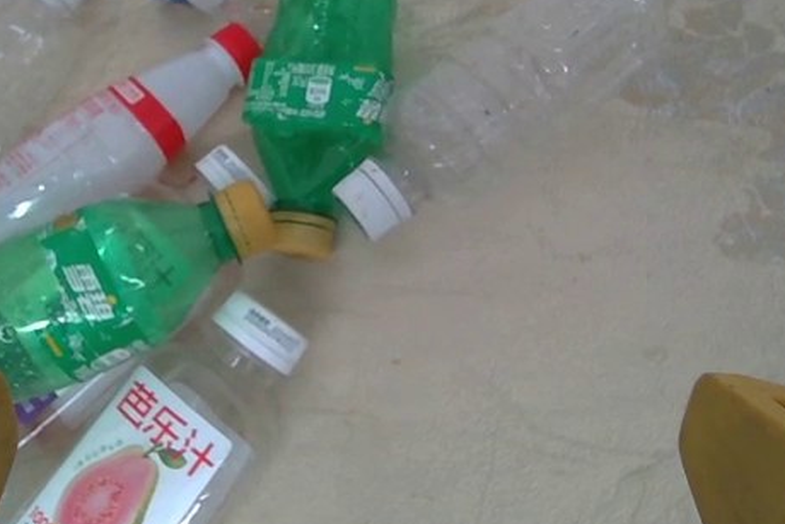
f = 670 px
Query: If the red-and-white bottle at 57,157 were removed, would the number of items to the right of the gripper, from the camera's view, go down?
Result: No.
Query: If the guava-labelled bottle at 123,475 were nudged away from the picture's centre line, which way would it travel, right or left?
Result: Left.
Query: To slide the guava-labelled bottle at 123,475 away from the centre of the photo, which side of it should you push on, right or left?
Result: Right.
